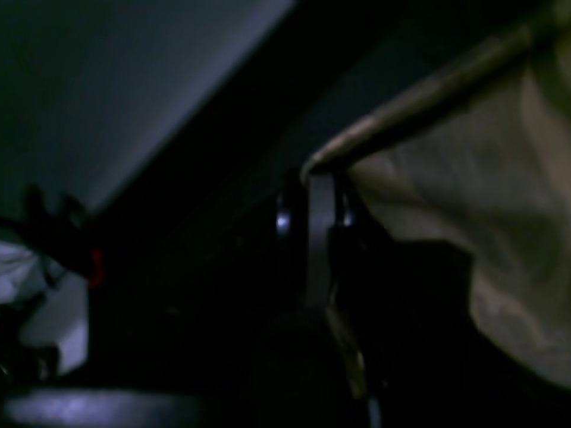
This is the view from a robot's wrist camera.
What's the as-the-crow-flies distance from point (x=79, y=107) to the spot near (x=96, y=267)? About 22.9 centimetres, straight-line.
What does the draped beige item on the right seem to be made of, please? It seems to be made of fabric.
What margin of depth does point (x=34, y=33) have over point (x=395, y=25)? Estimated 14.6 centimetres.
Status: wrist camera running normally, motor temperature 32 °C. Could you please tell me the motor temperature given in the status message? 32 °C
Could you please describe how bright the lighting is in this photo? Very dim and dark.
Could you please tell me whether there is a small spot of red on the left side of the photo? Yes, there is a small red spot on the left side.
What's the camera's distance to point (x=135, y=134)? About 54.0 centimetres.
